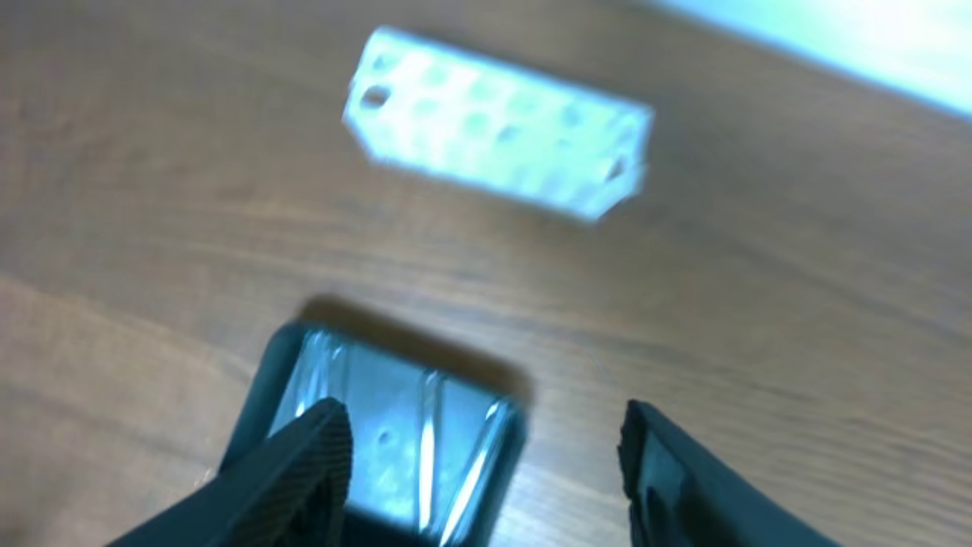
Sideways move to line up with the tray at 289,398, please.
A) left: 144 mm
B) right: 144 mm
A)
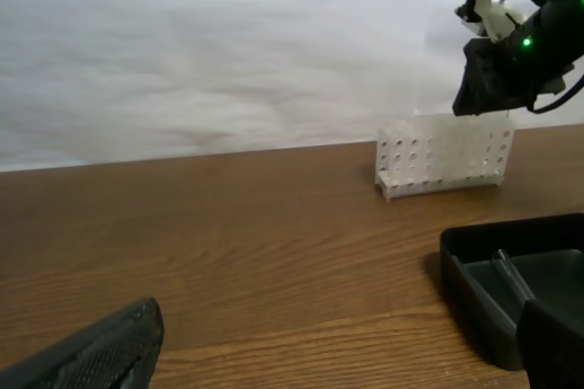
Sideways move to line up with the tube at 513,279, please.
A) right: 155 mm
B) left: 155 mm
A)
